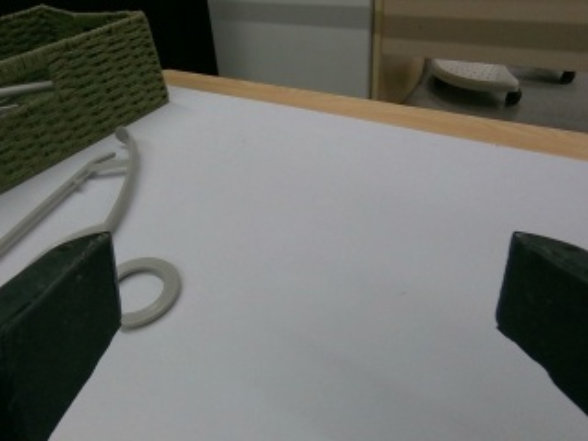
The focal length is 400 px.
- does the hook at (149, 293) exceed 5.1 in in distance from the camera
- Yes
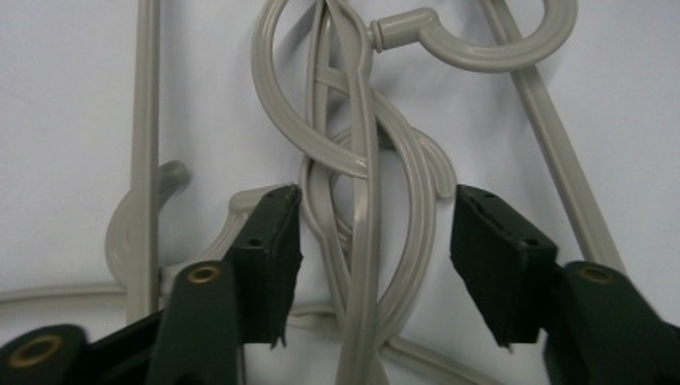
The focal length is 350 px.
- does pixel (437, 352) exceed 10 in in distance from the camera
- No
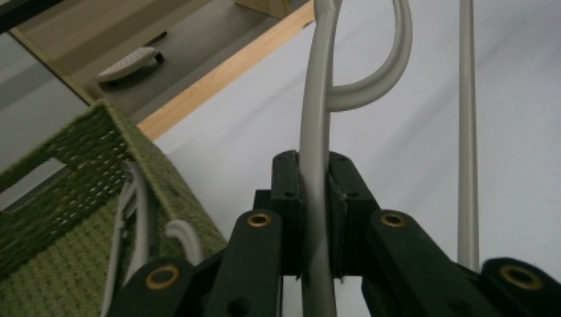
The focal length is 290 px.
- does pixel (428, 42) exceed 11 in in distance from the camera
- Yes
